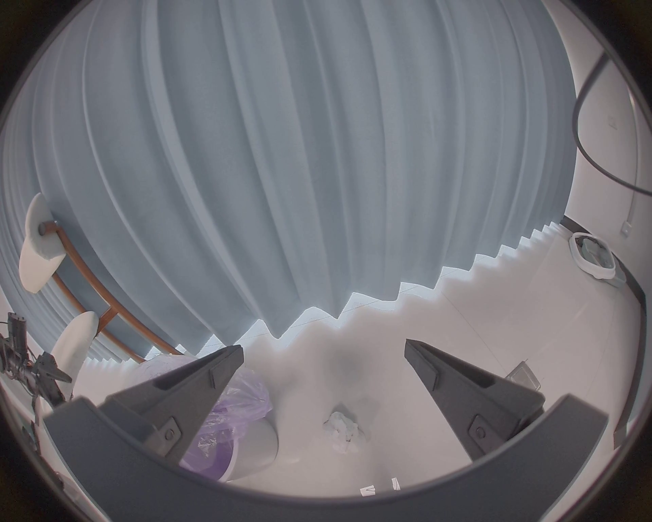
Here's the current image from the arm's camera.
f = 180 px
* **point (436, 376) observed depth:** 6.4 centimeters
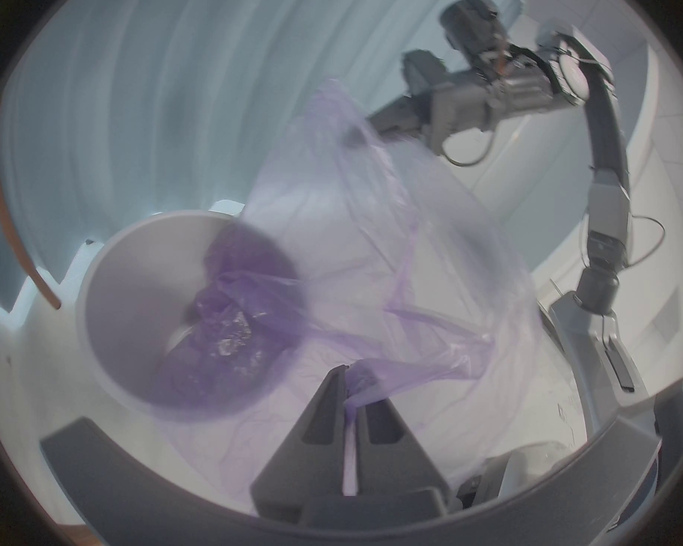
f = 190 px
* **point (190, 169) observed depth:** 32.8 centimeters
